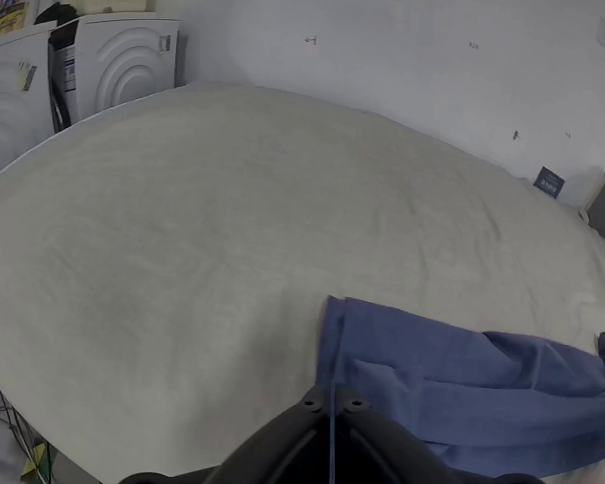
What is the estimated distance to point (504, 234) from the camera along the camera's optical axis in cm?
38.8

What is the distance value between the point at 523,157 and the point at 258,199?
4.222 ft

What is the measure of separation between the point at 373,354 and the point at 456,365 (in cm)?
6.7

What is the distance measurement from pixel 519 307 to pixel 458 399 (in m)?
0.210

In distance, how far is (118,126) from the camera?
0.471 m

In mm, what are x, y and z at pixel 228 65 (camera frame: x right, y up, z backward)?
(-365, 844, -1071)

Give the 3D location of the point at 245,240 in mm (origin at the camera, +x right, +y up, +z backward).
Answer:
(-57, 2, -263)

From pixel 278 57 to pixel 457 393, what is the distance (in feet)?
4.228

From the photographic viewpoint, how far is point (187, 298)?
20.1 centimetres

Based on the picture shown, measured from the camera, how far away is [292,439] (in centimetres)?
6.3

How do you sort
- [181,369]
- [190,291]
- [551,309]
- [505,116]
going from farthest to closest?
[505,116] → [551,309] → [190,291] → [181,369]

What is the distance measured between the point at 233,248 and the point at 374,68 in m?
1.068

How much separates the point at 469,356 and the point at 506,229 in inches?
15.00

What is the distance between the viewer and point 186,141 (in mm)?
427

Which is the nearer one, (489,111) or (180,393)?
(180,393)

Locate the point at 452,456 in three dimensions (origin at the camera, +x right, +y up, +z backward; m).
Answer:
(0.095, -0.137, -0.113)

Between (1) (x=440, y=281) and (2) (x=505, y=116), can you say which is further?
(2) (x=505, y=116)

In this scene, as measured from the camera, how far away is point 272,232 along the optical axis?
27.9 cm

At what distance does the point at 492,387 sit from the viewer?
0.484 ft

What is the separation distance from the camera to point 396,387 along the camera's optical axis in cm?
13.7

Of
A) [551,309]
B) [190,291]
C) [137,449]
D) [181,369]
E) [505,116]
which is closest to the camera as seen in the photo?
[137,449]

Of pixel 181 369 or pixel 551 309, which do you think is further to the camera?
pixel 551 309

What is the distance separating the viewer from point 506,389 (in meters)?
0.139
